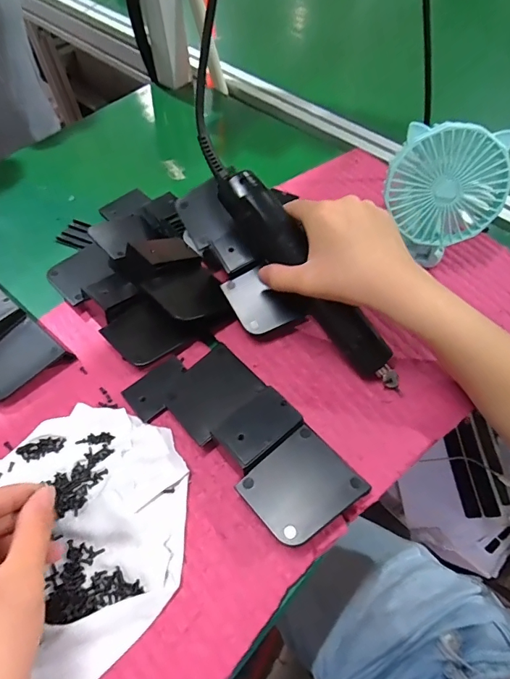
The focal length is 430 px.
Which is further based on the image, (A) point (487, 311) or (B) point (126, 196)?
(B) point (126, 196)

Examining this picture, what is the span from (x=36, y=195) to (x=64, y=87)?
0.792 m

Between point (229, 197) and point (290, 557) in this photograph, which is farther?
point (229, 197)

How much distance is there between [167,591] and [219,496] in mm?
69

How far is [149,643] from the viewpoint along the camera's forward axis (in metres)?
0.274

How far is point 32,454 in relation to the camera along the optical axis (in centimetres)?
34.0

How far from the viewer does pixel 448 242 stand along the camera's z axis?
1.309 feet

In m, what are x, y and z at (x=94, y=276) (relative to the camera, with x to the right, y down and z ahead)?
(-0.158, -0.062, 0.425)

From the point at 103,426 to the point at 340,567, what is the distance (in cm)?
31.7

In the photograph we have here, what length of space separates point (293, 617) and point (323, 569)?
0.066 metres

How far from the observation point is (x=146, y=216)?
44.6 centimetres

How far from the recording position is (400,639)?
431 mm

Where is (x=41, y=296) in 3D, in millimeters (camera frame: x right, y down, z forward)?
(-220, -44, 445)

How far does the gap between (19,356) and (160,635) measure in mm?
249

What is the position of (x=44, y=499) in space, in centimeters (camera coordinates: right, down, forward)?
(-13.3, 10.1, 27.3)

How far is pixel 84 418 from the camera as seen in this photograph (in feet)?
1.171

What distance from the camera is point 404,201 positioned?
1.284ft

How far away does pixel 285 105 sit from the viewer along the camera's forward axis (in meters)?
0.620

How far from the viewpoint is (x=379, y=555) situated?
496 mm

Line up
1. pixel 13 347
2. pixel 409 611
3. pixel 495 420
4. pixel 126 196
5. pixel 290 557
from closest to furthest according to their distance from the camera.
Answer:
pixel 290 557 → pixel 495 420 → pixel 13 347 → pixel 409 611 → pixel 126 196

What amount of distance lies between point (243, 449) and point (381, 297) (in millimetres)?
147

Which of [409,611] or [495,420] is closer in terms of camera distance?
[495,420]

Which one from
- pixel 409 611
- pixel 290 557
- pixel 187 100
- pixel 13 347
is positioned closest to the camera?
pixel 290 557
